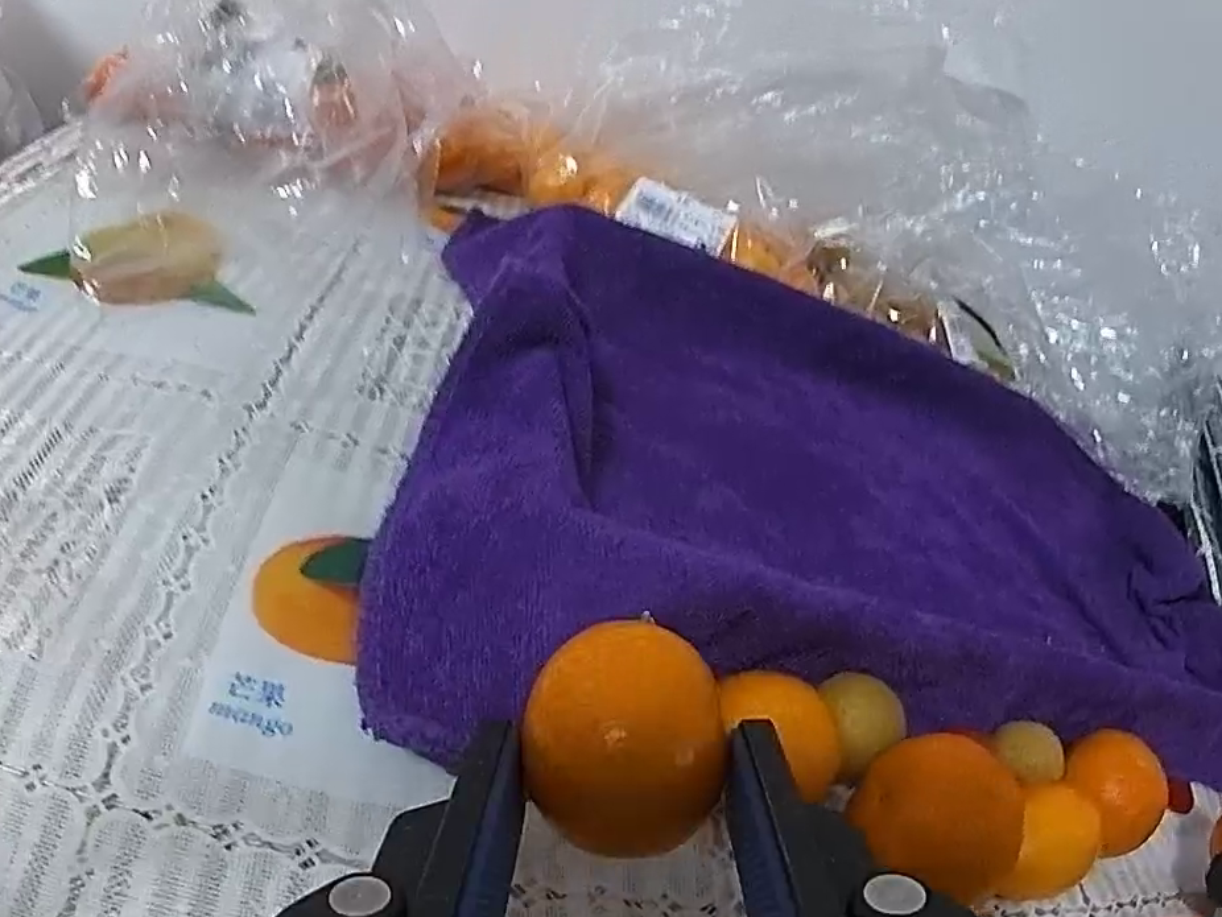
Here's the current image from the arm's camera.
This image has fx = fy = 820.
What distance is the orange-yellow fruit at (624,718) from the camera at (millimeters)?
About 112 millimeters.
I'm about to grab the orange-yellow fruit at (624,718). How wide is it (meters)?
Roughly 0.030 meters.
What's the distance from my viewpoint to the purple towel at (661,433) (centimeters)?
The purple towel at (661,433) sits about 27.4 centimeters away.
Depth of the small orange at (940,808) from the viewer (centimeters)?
It's about 15.1 centimeters away.
